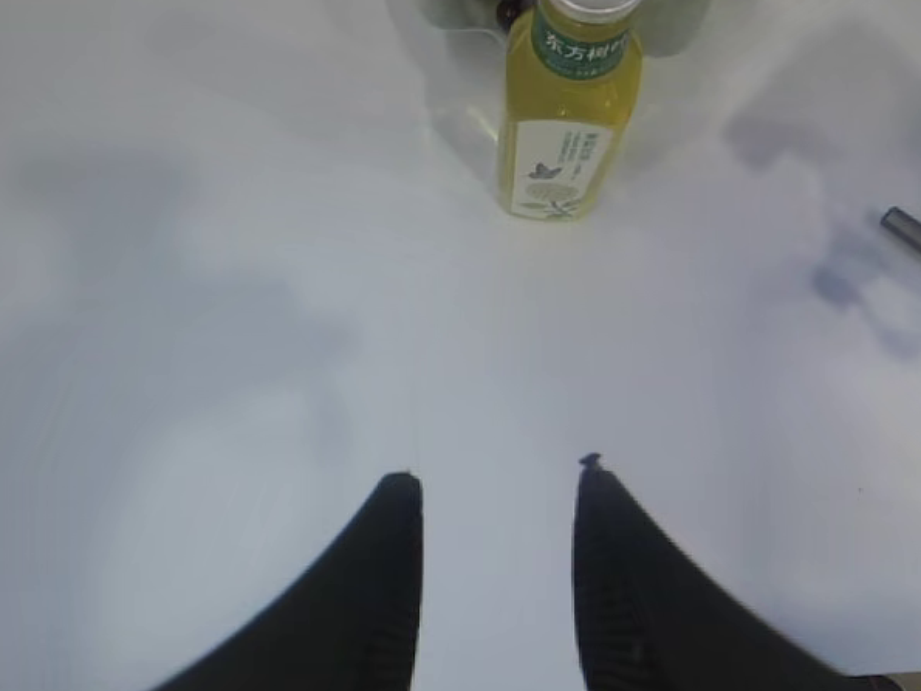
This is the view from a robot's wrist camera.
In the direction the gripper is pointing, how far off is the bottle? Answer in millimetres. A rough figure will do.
222
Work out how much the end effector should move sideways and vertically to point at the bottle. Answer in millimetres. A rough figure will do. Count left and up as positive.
-32, +67
